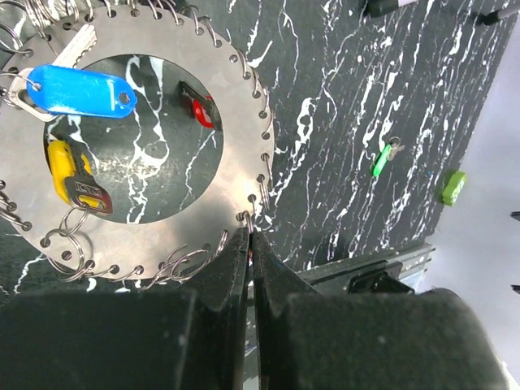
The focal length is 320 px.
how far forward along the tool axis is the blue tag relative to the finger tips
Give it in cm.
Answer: I'd say 3.6 cm.
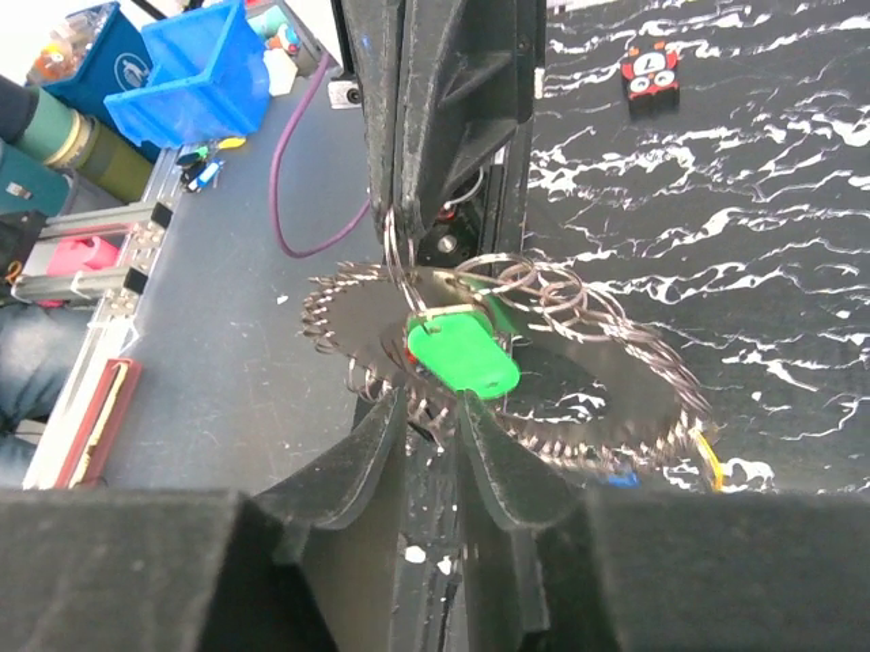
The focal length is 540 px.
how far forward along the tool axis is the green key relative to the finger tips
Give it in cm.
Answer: I'd say 1.3 cm.
